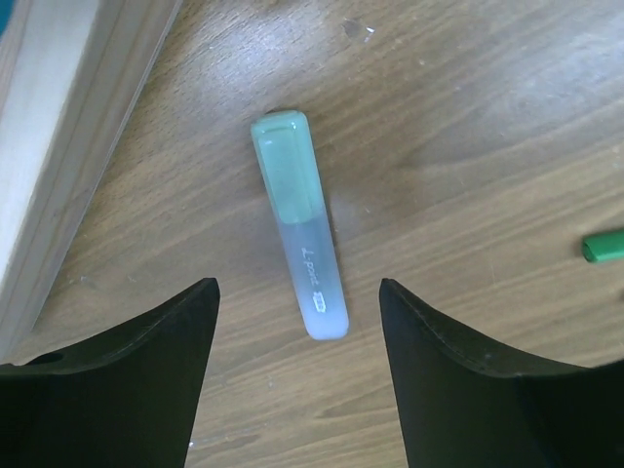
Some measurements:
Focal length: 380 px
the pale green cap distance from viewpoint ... 15.5 cm
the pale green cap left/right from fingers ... Left 0.4 cm
